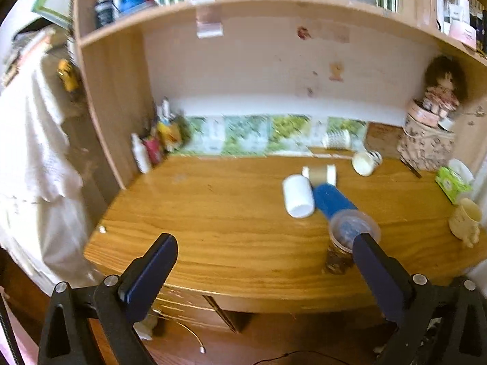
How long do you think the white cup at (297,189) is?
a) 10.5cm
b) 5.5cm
a
